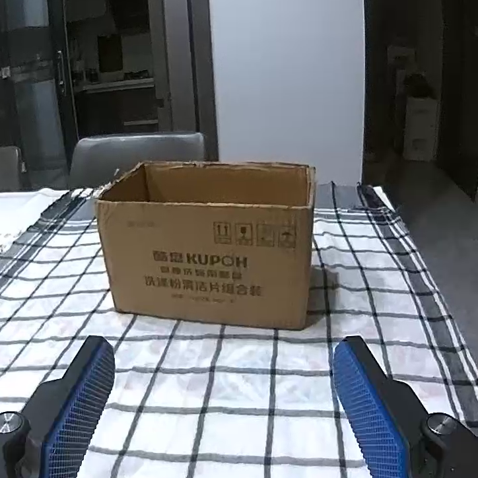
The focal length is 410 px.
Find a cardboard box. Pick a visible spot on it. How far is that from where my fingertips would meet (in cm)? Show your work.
Where the fingertips would meet: pixel (227, 343), depth ~ 12.9 cm
Cardboard box: pixel (204, 243), depth ~ 41.8 cm
Ahead = object depth - fingertip depth = 41.8 - 12.9 = 28.9 cm
Right of the fingertips ~ -2.1 cm
Down from the fingertips ~ -2.5 cm
Straight-line distance = sqrt(ahead**2 + right**2 + down**2) = sqrt(28.9**2 + (-2.1)**2 + (-2.5)**2) = 29.1 cm
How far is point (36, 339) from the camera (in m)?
0.45
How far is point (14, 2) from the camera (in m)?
1.55
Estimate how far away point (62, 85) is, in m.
1.71
